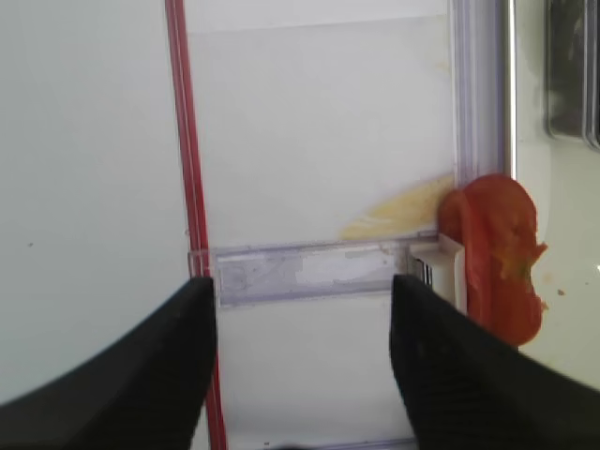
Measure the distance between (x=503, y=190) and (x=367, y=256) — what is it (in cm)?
8.9

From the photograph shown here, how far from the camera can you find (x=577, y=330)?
0.296m

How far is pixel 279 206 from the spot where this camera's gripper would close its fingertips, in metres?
0.161

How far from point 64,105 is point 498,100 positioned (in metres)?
0.253

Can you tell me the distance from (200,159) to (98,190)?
6.3 cm

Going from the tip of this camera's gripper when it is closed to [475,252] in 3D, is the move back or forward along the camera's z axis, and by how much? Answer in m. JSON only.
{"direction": "forward", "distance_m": 0.118}

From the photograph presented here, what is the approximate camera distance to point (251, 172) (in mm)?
276

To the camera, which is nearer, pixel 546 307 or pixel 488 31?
pixel 488 31

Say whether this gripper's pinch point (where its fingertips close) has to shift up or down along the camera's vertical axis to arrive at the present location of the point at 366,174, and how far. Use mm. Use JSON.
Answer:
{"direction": "up", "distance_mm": 45}

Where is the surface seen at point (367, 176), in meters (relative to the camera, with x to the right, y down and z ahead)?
(0.040, -0.016, 0.278)

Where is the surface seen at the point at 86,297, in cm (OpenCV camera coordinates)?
(-13.1, 5.8, 28.3)

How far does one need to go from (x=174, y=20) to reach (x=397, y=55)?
0.129 metres

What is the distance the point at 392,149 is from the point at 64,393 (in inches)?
9.27

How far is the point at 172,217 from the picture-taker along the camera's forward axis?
0.278m

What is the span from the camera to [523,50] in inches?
10.66

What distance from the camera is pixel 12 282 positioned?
28.0cm

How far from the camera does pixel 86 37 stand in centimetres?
26.2

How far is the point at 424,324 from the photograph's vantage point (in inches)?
3.64

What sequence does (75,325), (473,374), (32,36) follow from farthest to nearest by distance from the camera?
1. (75,325)
2. (32,36)
3. (473,374)

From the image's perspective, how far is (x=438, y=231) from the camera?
0.926ft

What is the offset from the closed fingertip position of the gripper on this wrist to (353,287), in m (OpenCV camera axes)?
(0.032, 0.025, 0.167)

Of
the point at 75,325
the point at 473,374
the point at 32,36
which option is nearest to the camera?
the point at 473,374

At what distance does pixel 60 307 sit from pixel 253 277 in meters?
0.119

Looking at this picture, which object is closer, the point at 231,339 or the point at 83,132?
the point at 83,132

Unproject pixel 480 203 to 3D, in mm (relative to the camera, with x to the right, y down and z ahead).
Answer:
(96, 0, 247)

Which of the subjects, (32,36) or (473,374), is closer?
(473,374)

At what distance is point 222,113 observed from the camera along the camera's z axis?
0.886ft
